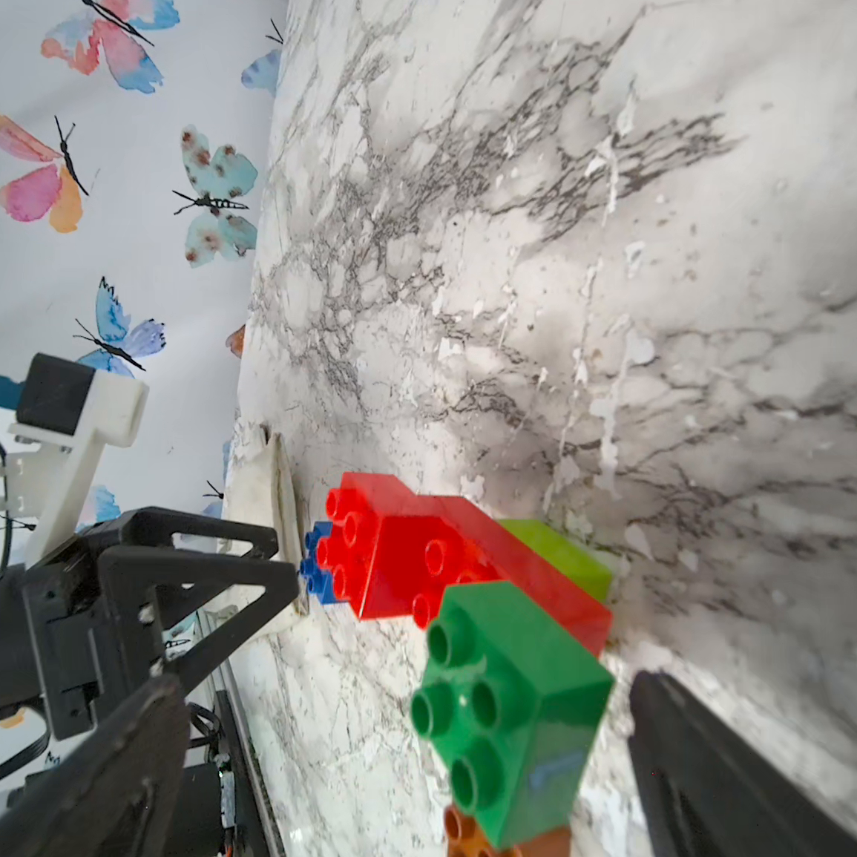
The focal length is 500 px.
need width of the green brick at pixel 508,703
It's about 3.3 centimeters across.
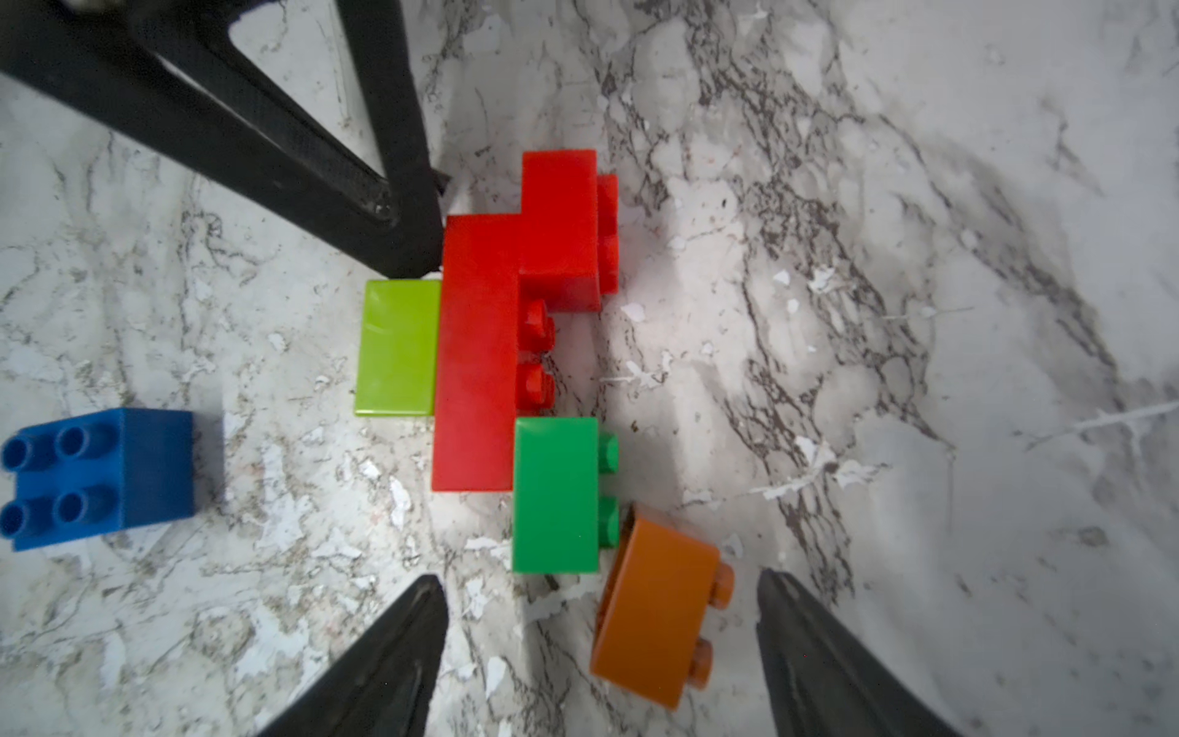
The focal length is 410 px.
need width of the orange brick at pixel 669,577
It's about 2.1 centimeters across.
